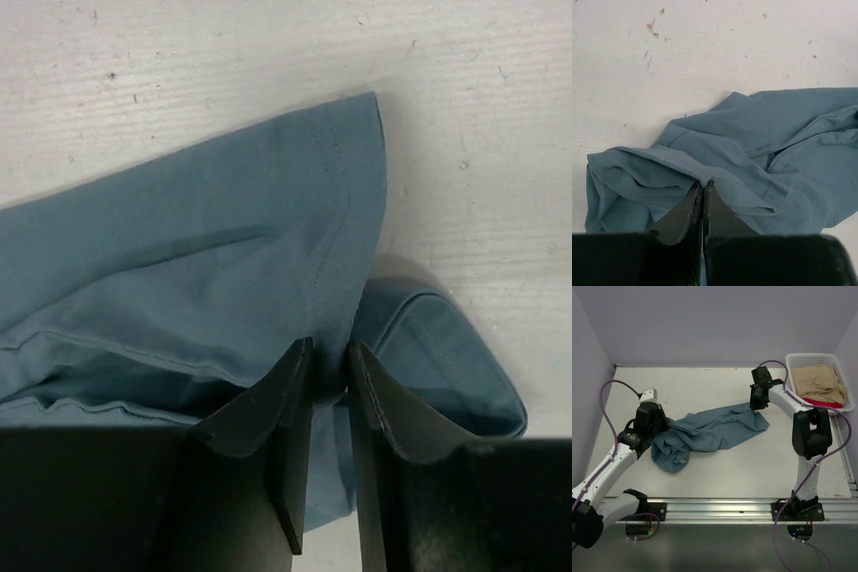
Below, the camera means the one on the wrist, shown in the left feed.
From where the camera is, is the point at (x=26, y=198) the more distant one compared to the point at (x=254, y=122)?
Yes

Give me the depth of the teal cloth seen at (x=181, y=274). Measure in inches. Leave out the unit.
7.7

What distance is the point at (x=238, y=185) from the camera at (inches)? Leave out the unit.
7.1

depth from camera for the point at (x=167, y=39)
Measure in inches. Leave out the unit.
6.8

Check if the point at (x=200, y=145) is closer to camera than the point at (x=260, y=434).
No

